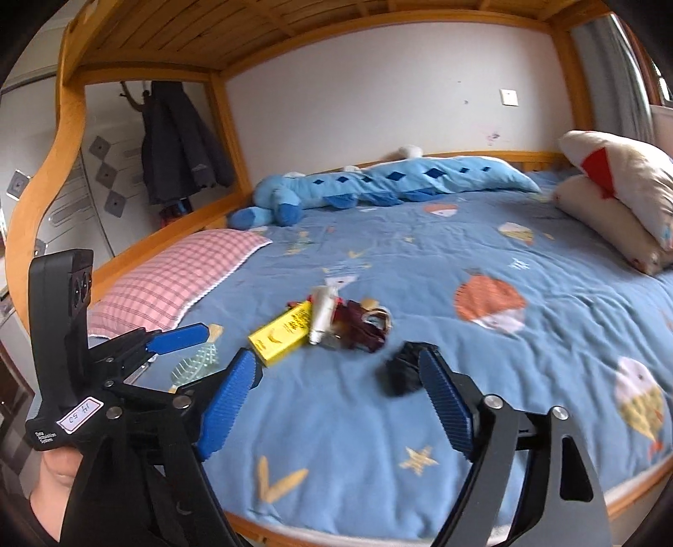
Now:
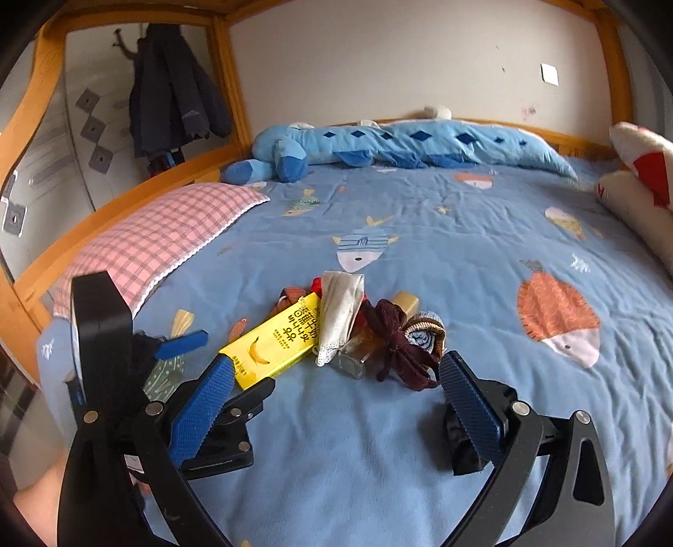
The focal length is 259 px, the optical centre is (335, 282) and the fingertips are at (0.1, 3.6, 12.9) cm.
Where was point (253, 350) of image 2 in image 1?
[270, 334]
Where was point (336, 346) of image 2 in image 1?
[322, 330]
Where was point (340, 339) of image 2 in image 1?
[324, 325]
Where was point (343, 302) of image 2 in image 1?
[325, 303]
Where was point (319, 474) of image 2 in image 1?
[313, 406]
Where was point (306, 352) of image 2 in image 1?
[304, 336]
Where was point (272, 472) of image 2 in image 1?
[283, 408]
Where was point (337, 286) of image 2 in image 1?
[321, 294]
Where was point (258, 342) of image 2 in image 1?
[273, 330]
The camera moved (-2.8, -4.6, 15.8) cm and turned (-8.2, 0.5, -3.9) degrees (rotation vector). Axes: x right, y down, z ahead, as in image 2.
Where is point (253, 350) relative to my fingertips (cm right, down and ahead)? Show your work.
In image 1: (270, 334)
Lens distortion: small
Corrected for the turn = (270, 334) rotated by (8.2, -0.5, 3.9) degrees = (267, 292)
Disparity in y = 292 - 350 = -58 px
Pixels from centre = 292 - 282 = 10 px
Depth = (focal length * move down - pixels from centre * move ahead) / disparity = (259 * (-4.6) - 10 * 15.8) / (-58) = (-1191.4 - 158) / (-58) = -1349.4 / (-58) = 23.3 cm
Right of the camera ~ -7.9 cm
Down from the camera ~ 6.4 cm
Offset = (right, down, depth) - fingertips = (-7.9, 6.4, 23.3) - (0.1, 3.6, 12.9) = (-8.0, 2.8, 10.4) cm
Between the fingers? no
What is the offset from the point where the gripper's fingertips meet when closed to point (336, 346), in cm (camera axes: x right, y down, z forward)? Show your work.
In image 1: (322, 330)
Lens distortion: small
Corrected for the turn = (322, 330) rotated by (8.2, -0.5, 3.9) degrees = (318, 291)
Disparity in y = 291 - 346 = -55 px
Pixels from centre = 291 - 282 = 9 px
Depth = (focal length * move down - pixels from centre * move ahead) / disparity = (259 * (-4.6) - 9 * 15.8) / (-55) = (-1191.4 - 142.2) / (-55) = -1333.6 / (-55) = 24.2 cm
Right of the camera = (x - centre x) * depth / focal length = (336 - 335) * 24.2 / 259 = 0.1 cm
Down from the camera = (y - centre y) * depth / focal length = (346 - 282) * 24.2 / 259 = 6.0 cm
Offset = (right, down, depth) - fingertips = (0.1, 6.0, 24.2) - (0.1, 3.6, 12.9) = (0.0, 2.4, 11.3) cm
Between the fingers? no
